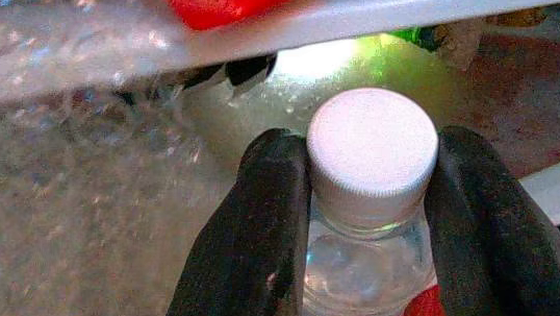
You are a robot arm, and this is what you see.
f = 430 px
The z-distance from the camera to the white cap is 9.0 centimeters.
The breadth of the white cap is about 2.6 centimeters.
